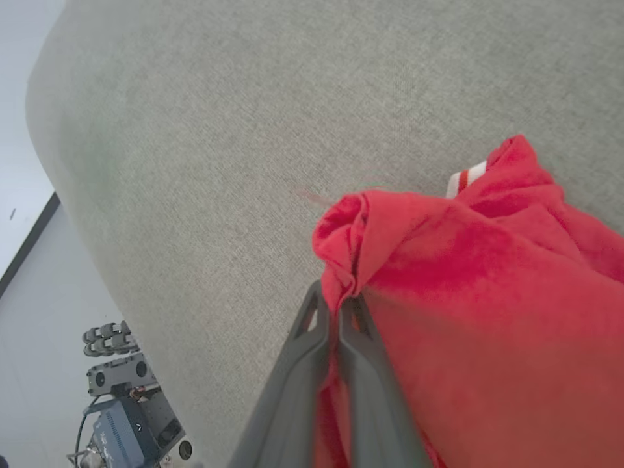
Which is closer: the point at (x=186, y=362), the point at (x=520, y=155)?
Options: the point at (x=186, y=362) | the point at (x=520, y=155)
the point at (x=520, y=155)
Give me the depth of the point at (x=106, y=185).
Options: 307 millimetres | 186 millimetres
307 millimetres
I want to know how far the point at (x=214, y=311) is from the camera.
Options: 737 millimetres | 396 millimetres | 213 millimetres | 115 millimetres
213 millimetres
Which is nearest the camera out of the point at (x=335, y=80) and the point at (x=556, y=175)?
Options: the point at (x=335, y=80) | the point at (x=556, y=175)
the point at (x=556, y=175)
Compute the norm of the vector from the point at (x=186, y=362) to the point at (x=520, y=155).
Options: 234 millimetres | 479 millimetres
234 millimetres
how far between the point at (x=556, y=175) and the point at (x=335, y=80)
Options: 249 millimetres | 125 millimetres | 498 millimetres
125 millimetres
